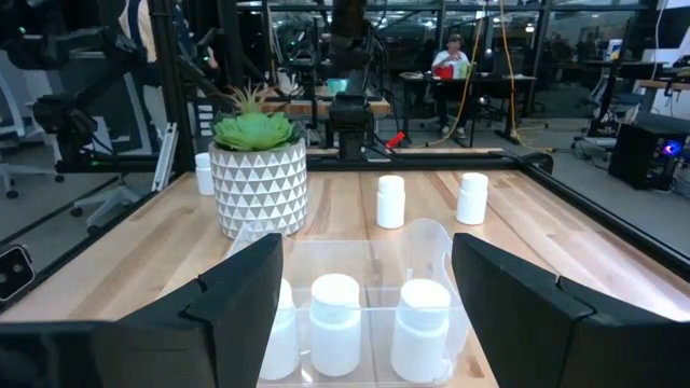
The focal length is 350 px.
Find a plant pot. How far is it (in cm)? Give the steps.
Pixel: (260, 178)
Endpoints: (214, 191), (306, 186)
Apparent span = sqrt((306 - 214)^2 + (191 - 186)^2) = 92 px
Real span ≈ 12.1 cm
Depth = focal length * real span / apparent span = 350 * 12.1 / 92 = 46.0 cm
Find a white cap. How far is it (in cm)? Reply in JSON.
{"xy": [475, 181], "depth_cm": 50.3}
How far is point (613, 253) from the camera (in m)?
0.440
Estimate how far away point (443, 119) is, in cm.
364.6
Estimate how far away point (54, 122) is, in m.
0.708
